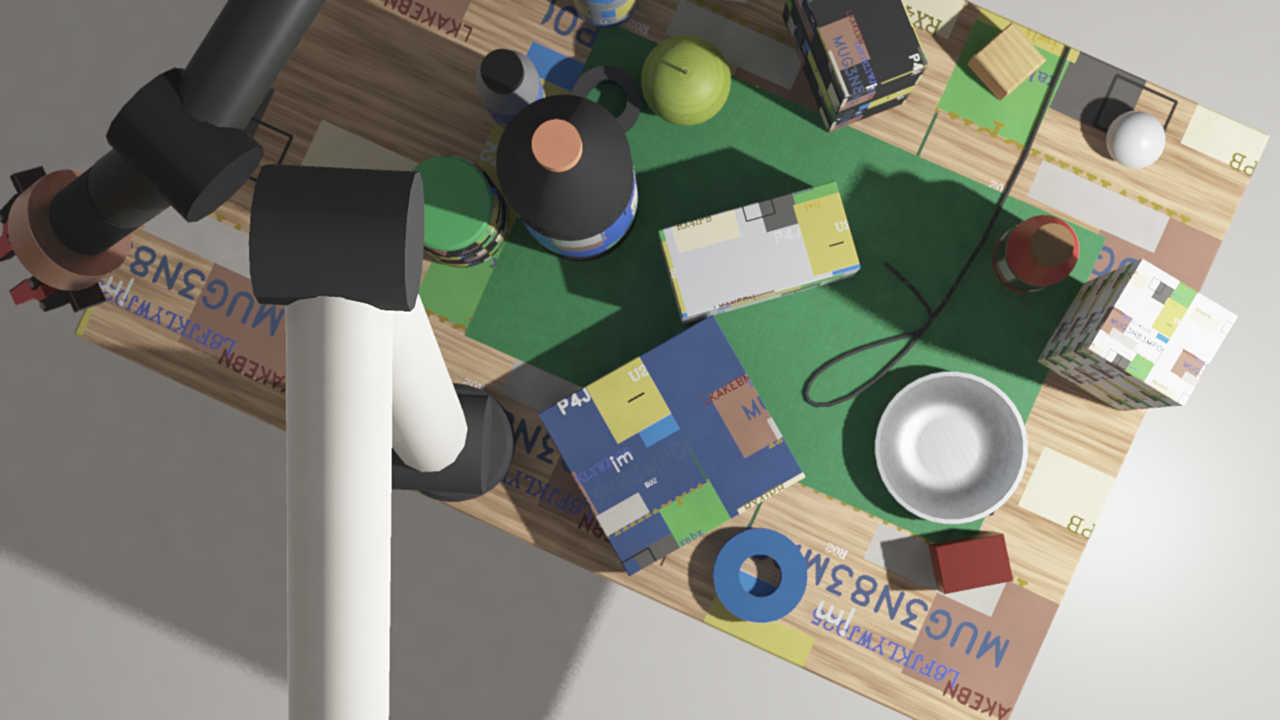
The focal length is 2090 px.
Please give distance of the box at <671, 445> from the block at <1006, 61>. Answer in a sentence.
The direct distance between the box at <671, 445> and the block at <1006, 61> works out to 0.38 metres.
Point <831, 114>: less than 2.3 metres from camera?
yep
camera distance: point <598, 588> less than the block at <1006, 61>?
nope
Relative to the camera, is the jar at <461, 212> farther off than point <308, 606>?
yep
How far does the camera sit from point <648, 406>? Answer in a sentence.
The camera is separated from point <648, 406> by 1.53 metres.
